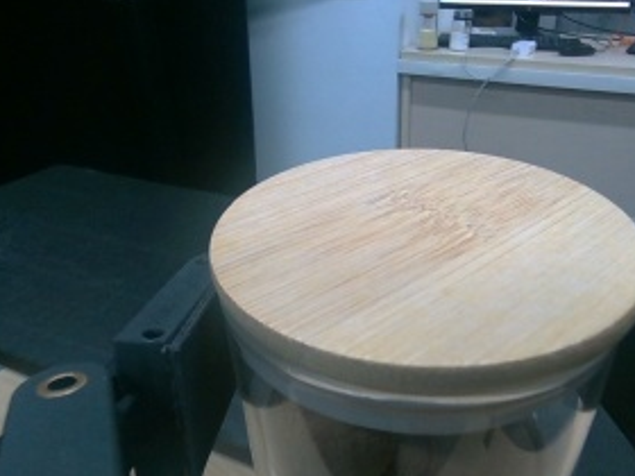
**Camera-to-point seen at column 418, row 449 range, in m?**
0.057 m

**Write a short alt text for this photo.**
A clear container with a round, light wooden lid stands in front of a gripper's view, with a desk in the background.

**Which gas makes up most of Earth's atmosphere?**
Nitrogen

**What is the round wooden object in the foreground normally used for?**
It is a lid, used to close a container and keep its contents covered.

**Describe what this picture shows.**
A clear container topped with a round, pale wooden lid fills the foreground beside dark gripper parts, with a light-coloured desk holding a monitor and small items behind it.

